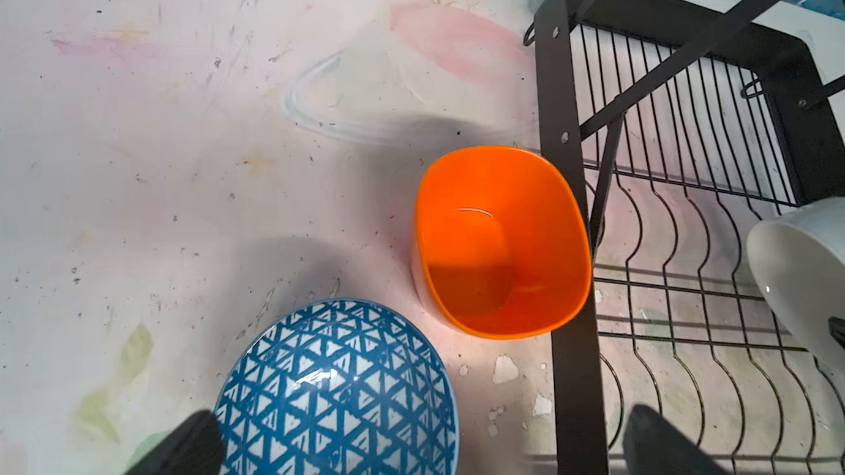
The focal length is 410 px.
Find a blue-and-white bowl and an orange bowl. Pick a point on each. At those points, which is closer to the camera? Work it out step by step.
Blue-and-white bowl: pixel (337, 409), depth ~ 24.2 cm
Orange bowl: pixel (502, 244), depth ~ 33.2 cm
Depths: 24.2 < 33.2
Closer: blue-and-white bowl
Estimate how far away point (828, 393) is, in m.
0.357
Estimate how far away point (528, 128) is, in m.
0.376
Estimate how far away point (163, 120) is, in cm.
29.7
